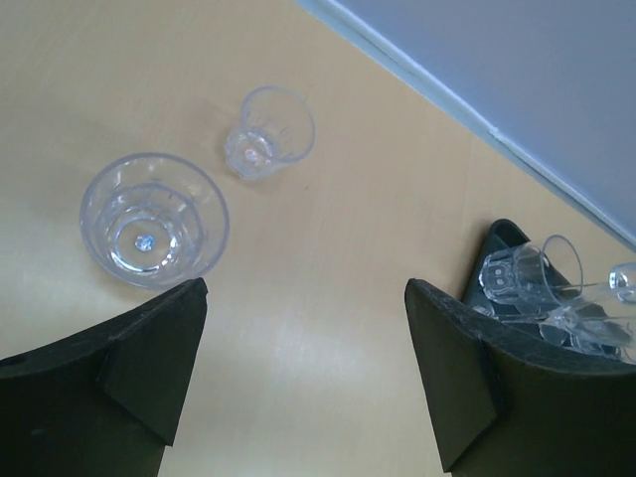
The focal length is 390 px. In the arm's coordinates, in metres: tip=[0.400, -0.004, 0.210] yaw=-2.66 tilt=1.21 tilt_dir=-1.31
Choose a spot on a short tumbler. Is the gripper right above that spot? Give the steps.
Short tumbler: at (153, 214)
Going straight down, the gripper lands at: (191, 318)
Gap right in the image ≈ -0.037 m
Gap up in the image ≈ 0.082 m
Image right, in the arm's axes = (cos(yaw), sin(yaw)) = (cos(-2.66), sin(-2.66)) = (-0.886, -0.463)
Image up, in the arm's axes = (-sin(yaw), cos(yaw)) = (0.463, -0.886)
Move = gap right × image right + gap up × image up = -0.037 × (-0.886, -0.463) + 0.082 × (0.463, -0.886) = (0.071, -0.056) m
New position = tip + move = (0.400, -0.004) + (0.071, -0.056) = (0.471, -0.060) m
Distance to move = √(0.071² + (-0.056)²) = 0.090 m
Lined up (within 0.02 m)? 0.090 ≥ 0.02, so no
